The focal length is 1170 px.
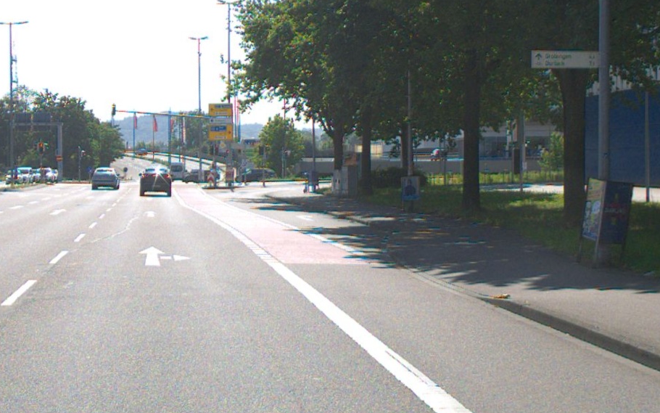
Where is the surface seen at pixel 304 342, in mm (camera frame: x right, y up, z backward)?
(-231, -1162, -10593)

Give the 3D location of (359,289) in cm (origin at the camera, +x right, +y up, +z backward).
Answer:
(38, -104, -1548)

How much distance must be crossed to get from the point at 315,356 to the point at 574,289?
606cm

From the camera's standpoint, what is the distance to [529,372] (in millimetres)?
9245

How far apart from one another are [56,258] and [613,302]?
32.9ft

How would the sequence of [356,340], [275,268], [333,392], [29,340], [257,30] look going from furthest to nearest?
[257,30], [275,268], [356,340], [29,340], [333,392]

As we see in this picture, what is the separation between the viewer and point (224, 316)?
40.5 feet

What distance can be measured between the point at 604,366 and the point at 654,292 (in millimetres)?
4608

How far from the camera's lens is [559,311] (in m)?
12.4

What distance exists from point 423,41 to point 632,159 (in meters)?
26.2

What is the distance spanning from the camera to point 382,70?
133 feet

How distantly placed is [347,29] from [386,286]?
22017mm

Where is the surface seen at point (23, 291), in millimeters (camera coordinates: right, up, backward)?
(-3805, -1009, -14332)

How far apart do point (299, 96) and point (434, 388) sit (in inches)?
2197

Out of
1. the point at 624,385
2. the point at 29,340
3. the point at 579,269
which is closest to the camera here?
the point at 624,385

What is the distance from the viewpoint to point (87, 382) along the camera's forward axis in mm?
8401

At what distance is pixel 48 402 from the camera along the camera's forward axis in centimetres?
770

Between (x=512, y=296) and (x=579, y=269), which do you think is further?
(x=579, y=269)

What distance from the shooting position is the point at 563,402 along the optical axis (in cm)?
813

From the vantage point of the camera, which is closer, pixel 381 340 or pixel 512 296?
pixel 381 340

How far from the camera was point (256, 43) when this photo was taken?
5912cm

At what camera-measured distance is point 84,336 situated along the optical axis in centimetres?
1065

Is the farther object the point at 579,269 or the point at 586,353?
the point at 579,269
